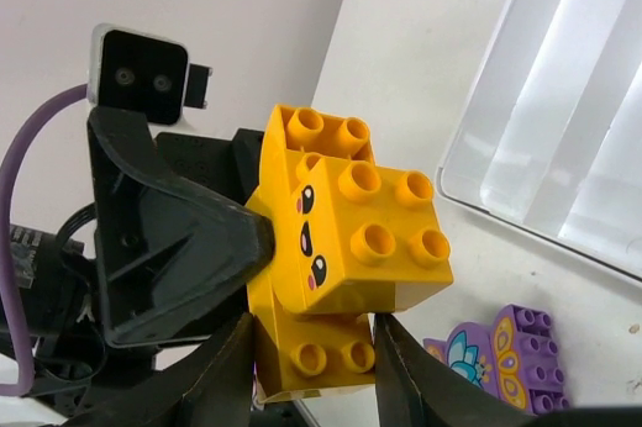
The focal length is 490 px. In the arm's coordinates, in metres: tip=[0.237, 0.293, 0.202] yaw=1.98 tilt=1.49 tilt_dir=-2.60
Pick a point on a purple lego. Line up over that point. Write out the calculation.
Purple lego: at (510, 360)
Where the gripper would land: (315, 321)
Error right in the picture ≈ -0.050 m (measured in the arm's xy plane; from this camera angle, the point appears right of the landing spot)
Error up in the picture ≈ 0.027 m (measured in the arm's xy plane; from this camera angle, the point appears below the landing spot)
Picture right, in the arm's axes = (cos(yaw), sin(yaw)) = (cos(1.98), sin(1.98)) = (-0.398, 0.917)
Picture up, in the arm's axes = (-sin(yaw), cos(yaw)) = (-0.917, -0.398)
Move = error right · picture right + error up · picture up = -0.050 · (-0.398, 0.917) + 0.027 · (-0.917, -0.398) = (-0.005, -0.057) m
New position = tip + move = (0.237, 0.293) + (-0.005, -0.057) = (0.232, 0.236) m
Length of the move = √((-0.005)² + (-0.057)²) = 0.057 m
Already lined up (within 0.02 m)? 0.057 ≥ 0.02, so no
